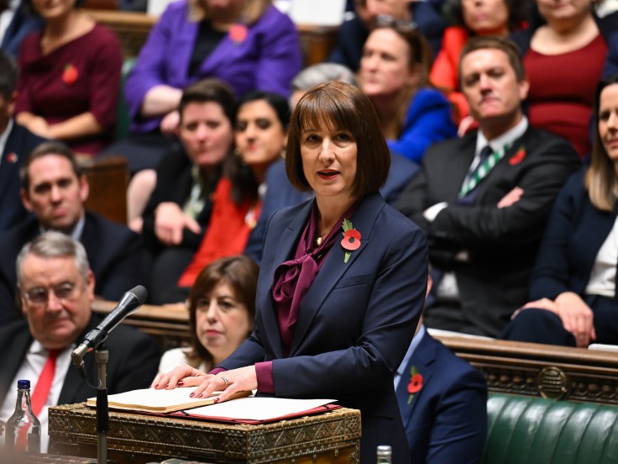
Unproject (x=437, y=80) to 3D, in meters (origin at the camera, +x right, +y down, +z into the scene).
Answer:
(0.57, -0.67, 11.20)

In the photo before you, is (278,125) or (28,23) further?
(28,23)

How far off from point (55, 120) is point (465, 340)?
4789mm

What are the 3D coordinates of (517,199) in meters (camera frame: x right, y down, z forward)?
(0.72, -0.11, 8.71)

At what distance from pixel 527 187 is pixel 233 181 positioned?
1682mm

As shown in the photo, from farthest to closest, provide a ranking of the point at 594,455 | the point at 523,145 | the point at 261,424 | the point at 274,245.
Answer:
1. the point at 523,145
2. the point at 594,455
3. the point at 274,245
4. the point at 261,424

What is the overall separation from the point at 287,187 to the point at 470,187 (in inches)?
27.8

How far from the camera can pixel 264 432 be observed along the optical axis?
424cm

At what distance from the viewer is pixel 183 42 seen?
11848 millimetres

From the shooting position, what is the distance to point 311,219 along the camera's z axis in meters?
5.04

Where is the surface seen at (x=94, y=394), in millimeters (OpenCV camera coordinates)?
(-629, 476, 7391)

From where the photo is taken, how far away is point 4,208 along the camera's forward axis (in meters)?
10.2

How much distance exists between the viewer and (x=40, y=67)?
1198 cm

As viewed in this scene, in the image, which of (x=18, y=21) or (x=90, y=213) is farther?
(x=18, y=21)

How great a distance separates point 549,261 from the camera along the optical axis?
8.40 meters

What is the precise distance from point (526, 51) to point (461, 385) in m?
3.49

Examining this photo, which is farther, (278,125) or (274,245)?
(278,125)

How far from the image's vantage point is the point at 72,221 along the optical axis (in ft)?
31.4

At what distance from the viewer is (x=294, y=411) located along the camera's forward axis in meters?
4.40

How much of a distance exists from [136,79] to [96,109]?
0.92ft

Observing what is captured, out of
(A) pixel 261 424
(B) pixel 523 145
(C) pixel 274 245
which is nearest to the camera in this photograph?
(A) pixel 261 424

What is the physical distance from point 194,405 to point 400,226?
619mm

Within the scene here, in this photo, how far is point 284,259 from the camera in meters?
4.97
